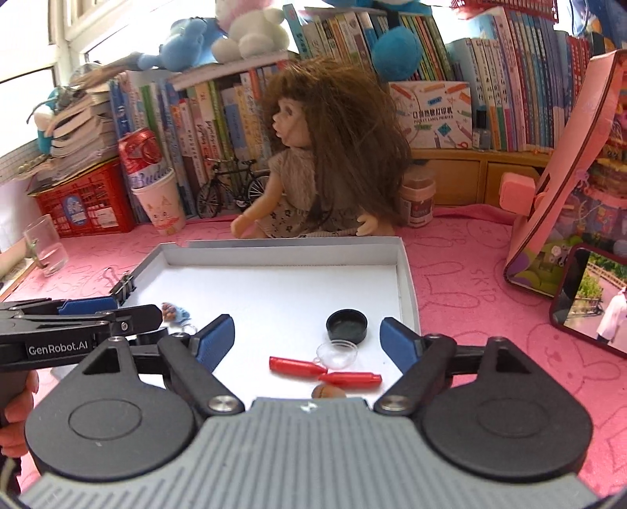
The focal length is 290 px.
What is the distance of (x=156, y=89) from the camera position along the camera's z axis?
1.324 ft

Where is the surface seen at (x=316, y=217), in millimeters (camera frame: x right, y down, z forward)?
(8, -39, 355)

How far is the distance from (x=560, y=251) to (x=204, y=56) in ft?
2.002

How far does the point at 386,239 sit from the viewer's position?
29.3 centimetres

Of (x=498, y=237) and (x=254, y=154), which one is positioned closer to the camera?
(x=498, y=237)

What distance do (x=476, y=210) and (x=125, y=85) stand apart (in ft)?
1.986

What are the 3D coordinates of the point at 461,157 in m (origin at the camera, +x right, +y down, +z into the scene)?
(0.212, -0.127, 0.355)

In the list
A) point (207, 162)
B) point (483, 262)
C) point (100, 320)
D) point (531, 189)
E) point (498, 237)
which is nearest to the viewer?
point (100, 320)

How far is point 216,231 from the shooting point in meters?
0.444

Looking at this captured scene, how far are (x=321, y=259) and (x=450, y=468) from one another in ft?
0.932

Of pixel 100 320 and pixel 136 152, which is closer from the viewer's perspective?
pixel 100 320

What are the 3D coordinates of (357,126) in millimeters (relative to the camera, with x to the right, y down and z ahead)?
(47, -122, 270)

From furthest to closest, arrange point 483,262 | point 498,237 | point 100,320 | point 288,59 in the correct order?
1. point 288,59
2. point 498,237
3. point 483,262
4. point 100,320

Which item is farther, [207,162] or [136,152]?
[207,162]

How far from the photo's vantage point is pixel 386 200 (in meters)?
0.315

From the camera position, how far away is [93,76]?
382 millimetres

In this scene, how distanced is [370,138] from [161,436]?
0.945 feet

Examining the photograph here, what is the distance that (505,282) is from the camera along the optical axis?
253 millimetres

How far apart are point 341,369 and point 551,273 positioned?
219 mm

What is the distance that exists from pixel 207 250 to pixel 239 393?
19.4 cm

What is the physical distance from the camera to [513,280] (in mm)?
241

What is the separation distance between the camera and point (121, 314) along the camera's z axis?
16.0cm

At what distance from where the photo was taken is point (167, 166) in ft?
1.395
